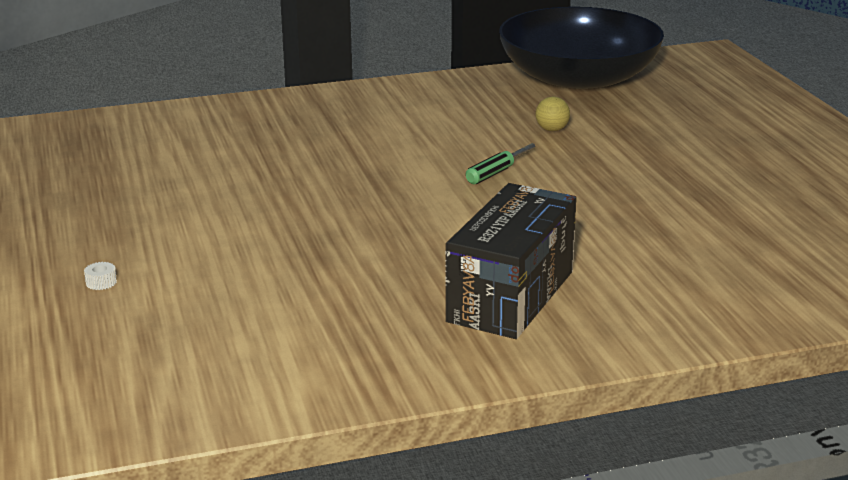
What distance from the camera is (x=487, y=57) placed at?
10.667 feet

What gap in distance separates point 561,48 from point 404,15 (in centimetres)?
307.3

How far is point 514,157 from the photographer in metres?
1.40

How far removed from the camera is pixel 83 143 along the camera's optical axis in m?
1.46

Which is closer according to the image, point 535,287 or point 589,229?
point 535,287

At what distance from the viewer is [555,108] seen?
146.1 cm

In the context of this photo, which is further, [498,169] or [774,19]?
[774,19]

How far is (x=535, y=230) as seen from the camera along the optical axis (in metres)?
1.10

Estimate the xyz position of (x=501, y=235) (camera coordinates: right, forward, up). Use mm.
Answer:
(63, 1096, 4)

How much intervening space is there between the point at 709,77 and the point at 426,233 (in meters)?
0.54

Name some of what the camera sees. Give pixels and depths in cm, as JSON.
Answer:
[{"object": "bowl", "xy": [580, 41], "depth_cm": 169.4}, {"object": "box", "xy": [510, 259], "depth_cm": 106.5}]

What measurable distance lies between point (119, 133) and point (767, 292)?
728 millimetres

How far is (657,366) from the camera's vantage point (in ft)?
3.48

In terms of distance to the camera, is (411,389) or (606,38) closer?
(411,389)

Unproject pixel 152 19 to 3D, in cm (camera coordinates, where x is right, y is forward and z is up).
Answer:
(-94.2, 468.2, 76.5)

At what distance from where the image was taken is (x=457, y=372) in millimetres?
1053

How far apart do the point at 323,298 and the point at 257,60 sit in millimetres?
3235

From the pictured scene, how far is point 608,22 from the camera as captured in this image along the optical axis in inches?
66.52
